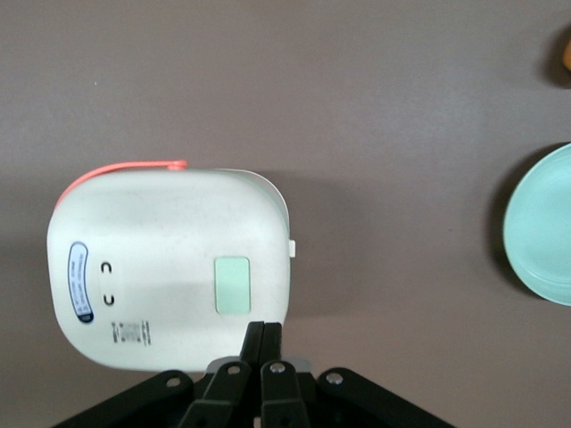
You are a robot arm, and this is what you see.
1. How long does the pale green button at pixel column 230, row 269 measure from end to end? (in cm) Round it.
4
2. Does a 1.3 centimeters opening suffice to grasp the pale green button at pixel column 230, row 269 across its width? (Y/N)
N
